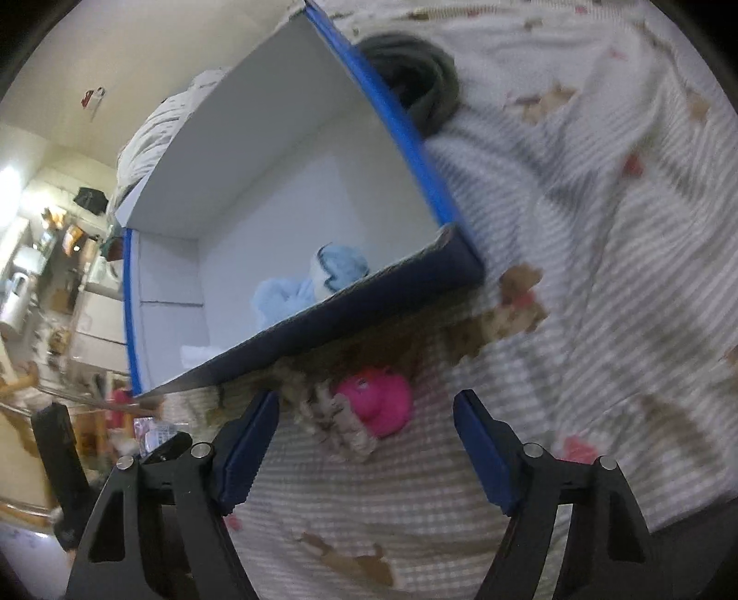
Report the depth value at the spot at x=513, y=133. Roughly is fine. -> Around 17 centimeters.
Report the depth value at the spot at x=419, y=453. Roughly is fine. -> Around 15 centimeters.
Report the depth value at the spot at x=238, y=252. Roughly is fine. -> Around 30 centimeters.
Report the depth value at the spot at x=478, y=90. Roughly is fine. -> Around 19 centimeters.
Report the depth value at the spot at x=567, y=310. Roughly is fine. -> Around 12 centimeters.
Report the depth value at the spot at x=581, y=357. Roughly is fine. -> Around 11 centimeters.
